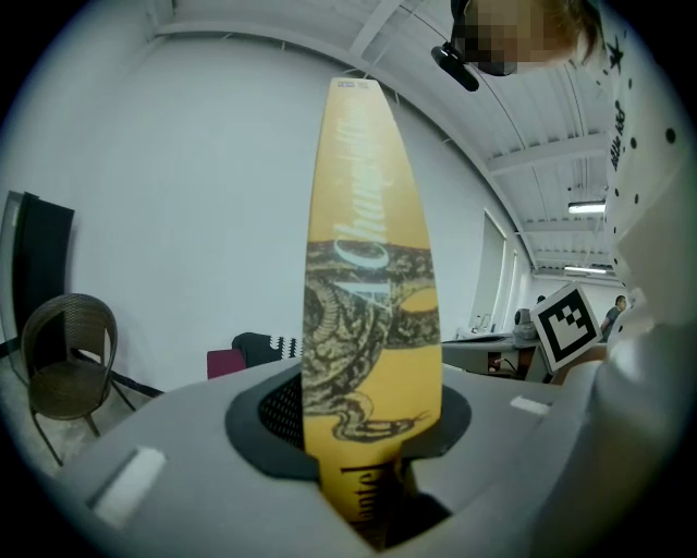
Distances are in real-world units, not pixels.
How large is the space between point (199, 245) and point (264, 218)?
0.342 metres

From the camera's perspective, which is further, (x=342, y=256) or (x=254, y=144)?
(x=254, y=144)

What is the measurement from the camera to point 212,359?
535 mm

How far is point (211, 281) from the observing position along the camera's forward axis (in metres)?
0.655

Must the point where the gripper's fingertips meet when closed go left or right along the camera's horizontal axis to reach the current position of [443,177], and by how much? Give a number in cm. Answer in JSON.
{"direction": "right", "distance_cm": 88.8}

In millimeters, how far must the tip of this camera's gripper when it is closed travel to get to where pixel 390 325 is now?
61

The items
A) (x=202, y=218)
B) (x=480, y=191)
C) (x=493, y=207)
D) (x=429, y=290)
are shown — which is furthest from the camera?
(x=493, y=207)

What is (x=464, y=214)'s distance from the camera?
1435 mm

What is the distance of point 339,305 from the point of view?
62 mm

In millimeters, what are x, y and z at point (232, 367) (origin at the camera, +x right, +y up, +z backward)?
(-456, -358, -524)

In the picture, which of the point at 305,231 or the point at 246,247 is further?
the point at 305,231

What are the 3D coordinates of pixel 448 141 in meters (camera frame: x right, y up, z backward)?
(1.082, 1.474, -1.309)

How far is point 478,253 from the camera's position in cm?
160.7

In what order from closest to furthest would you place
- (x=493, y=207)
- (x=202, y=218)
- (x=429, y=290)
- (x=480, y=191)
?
(x=429, y=290)
(x=202, y=218)
(x=480, y=191)
(x=493, y=207)

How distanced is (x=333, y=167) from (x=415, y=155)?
1.511 meters

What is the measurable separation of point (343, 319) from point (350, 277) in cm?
1.7

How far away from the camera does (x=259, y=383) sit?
6.5 cm

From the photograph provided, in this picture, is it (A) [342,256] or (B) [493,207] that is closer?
(A) [342,256]

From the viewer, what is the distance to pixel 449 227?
132.2 cm

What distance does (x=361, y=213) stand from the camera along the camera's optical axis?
7.3 centimetres

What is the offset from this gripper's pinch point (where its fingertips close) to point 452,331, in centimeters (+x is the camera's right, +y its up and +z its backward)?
(106.1, -50.6, -136.5)

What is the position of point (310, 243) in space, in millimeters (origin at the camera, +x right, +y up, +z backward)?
(-16, 14, -68)

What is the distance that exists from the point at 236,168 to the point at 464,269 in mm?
1996

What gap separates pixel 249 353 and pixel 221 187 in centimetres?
82.7

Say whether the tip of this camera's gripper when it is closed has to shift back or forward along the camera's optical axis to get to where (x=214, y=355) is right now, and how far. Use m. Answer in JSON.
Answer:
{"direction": "forward", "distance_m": 0.449}

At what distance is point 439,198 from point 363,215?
1.563 meters

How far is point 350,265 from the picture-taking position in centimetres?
6.6
